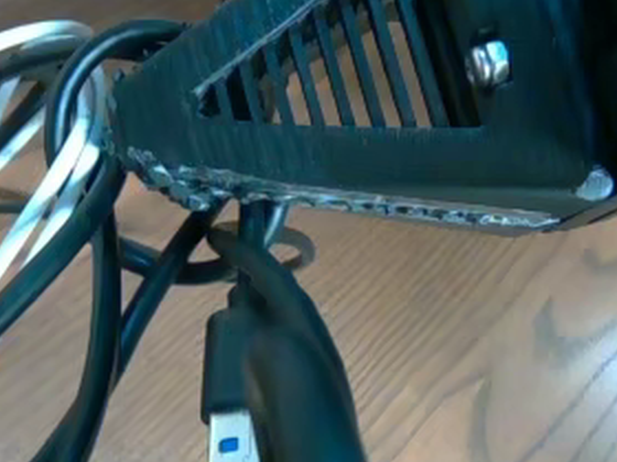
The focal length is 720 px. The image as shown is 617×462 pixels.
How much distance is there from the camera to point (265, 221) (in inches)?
5.05

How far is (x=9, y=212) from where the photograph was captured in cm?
30.2

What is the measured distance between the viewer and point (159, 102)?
122 mm

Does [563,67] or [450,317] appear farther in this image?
[450,317]

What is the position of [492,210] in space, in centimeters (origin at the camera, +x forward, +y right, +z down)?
(11.5, 3.0, -0.3)

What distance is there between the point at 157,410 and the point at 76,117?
0.640ft

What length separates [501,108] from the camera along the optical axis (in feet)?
0.349

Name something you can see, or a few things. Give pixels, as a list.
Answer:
- thin black cables [104, 322]
- blue insert [228, 443]

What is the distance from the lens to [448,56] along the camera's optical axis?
4.58 inches

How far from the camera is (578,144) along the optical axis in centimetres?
10.2

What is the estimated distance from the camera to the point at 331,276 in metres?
0.365

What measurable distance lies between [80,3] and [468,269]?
247 millimetres

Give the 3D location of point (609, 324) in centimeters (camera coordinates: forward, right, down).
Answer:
(44.9, 19.4, 6.0)

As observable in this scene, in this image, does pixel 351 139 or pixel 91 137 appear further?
pixel 91 137

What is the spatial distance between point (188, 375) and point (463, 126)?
0.228 m

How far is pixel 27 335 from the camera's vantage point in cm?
28.8

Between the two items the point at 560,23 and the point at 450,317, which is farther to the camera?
the point at 450,317

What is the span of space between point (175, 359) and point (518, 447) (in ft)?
0.641
